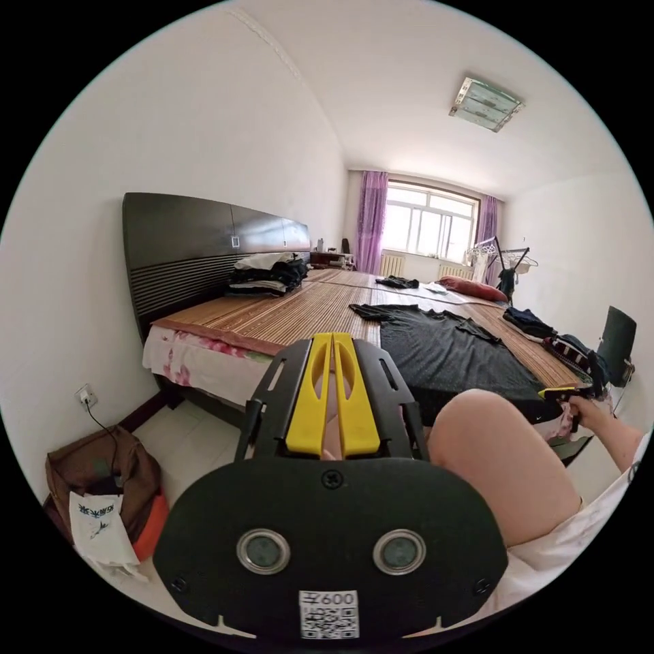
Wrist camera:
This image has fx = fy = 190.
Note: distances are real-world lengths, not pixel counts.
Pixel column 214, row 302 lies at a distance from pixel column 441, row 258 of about 5.683 m.
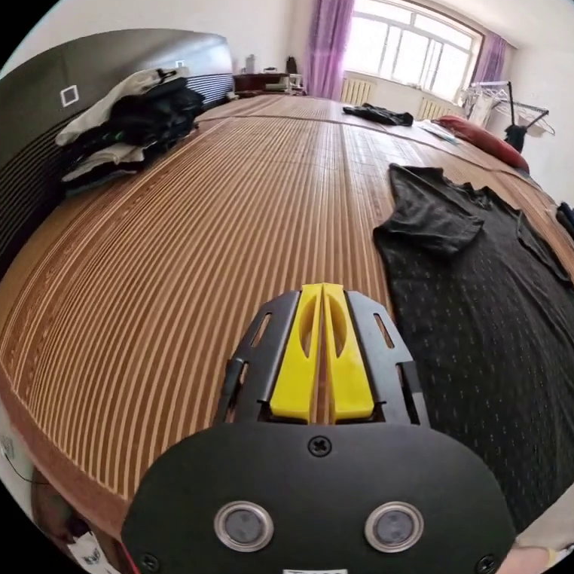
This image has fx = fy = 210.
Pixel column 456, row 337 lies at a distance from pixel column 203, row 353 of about 0.299 m.
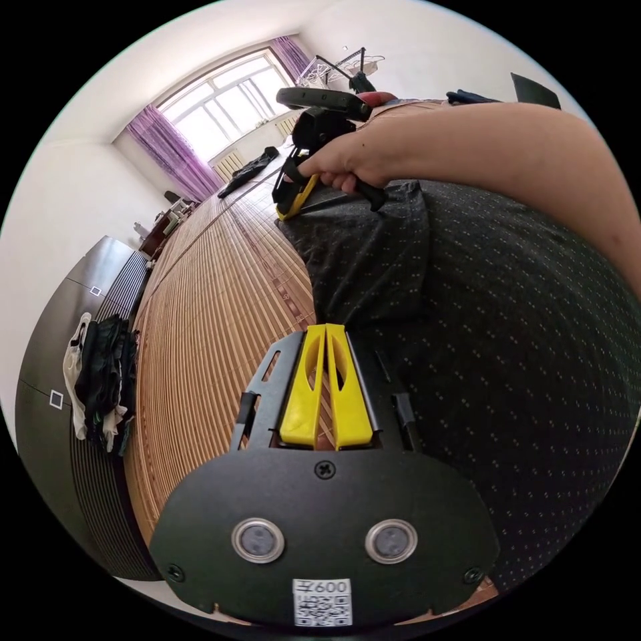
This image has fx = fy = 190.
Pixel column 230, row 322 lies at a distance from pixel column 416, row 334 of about 0.287 m.
